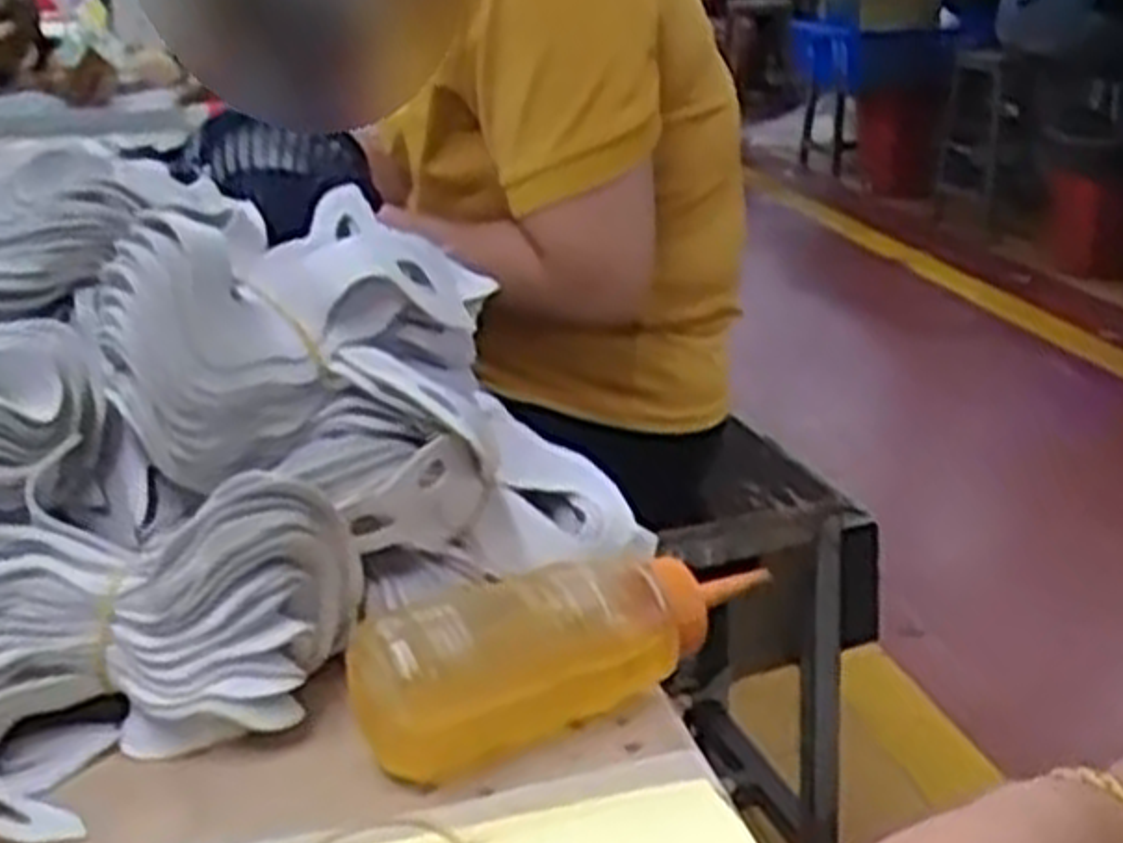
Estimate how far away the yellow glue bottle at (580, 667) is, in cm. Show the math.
Edges: (355, 718), (768, 570)
True size ≈ 14.6 cm
Apparent size = √((768 - 355)² + (718 - 570)²) = 439 px
Focal length ≈ 1470 px
Depth = focal length × true size / apparent size = 1470 × 14.6 / 439 = 48.9 cm
